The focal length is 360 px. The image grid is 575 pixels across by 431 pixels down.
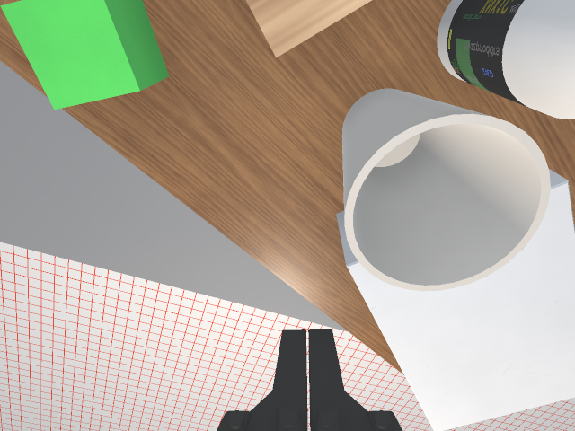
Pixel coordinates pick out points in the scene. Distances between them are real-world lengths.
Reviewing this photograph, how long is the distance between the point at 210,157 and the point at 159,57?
2.42 inches

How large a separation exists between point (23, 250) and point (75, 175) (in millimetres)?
980

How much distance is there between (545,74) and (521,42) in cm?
1.3

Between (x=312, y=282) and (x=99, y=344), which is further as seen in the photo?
(x=99, y=344)

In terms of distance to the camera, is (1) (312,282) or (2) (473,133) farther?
(1) (312,282)

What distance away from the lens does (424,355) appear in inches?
8.87

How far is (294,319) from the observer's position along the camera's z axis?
111.5 centimetres

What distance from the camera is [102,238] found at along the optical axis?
258mm

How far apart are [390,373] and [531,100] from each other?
1281mm

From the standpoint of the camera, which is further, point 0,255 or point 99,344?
point 99,344

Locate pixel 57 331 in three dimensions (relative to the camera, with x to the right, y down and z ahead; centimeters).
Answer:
(-73.2, 37.2, 116.2)

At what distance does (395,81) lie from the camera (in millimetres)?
201

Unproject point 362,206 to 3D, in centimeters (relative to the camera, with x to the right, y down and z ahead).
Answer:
(3.6, -0.4, 17.1)

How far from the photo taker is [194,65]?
0.656 ft

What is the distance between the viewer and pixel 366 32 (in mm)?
190

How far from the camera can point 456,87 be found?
0.202 m

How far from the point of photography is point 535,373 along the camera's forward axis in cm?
23.2
